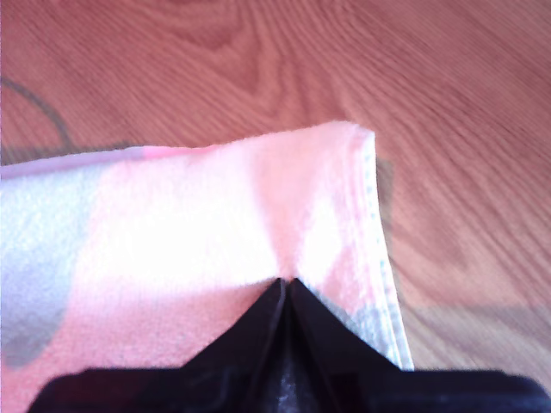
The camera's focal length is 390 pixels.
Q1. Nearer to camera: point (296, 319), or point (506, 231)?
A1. point (296, 319)

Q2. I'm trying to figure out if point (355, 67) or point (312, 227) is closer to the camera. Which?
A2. point (312, 227)

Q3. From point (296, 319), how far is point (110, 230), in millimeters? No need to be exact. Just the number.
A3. 83

